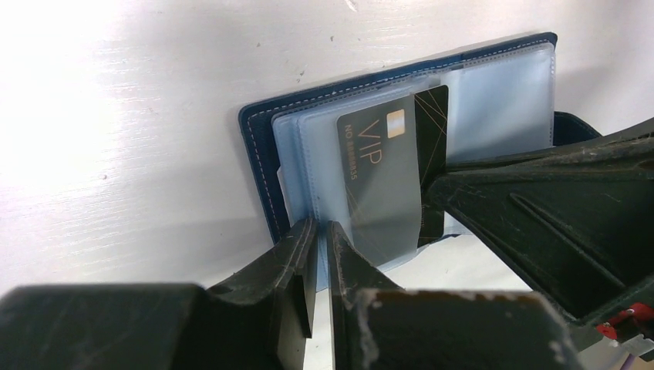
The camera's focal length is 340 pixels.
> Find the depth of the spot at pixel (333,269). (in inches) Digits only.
3.5
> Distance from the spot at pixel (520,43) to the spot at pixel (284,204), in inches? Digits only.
5.3
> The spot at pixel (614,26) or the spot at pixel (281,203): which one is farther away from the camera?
spot at pixel (614,26)
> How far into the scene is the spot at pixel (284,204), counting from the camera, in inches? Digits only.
5.7
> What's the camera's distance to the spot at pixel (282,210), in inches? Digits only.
5.7
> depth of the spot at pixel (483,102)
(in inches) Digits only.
6.1
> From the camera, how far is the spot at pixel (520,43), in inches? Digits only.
6.3
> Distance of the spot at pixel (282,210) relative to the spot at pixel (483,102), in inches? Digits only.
4.1
